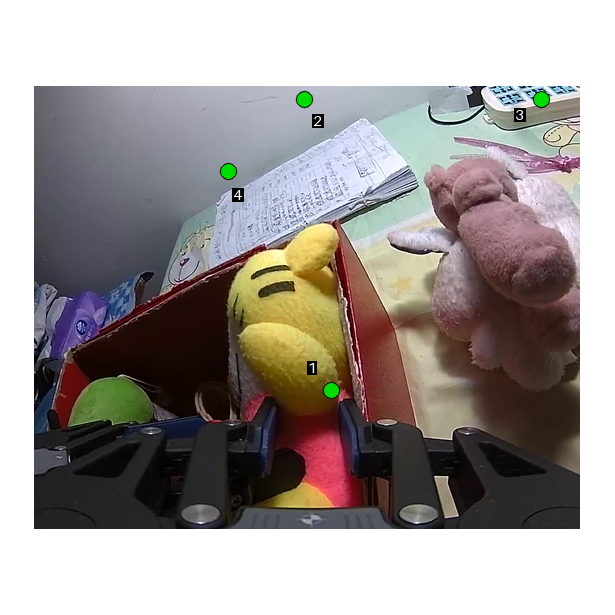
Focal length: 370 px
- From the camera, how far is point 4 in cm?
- 61.6 cm
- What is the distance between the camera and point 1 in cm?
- 13.8 cm
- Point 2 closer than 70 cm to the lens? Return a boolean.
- True
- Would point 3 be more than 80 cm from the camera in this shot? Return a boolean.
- False
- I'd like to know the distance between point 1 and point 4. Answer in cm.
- 56.9 cm
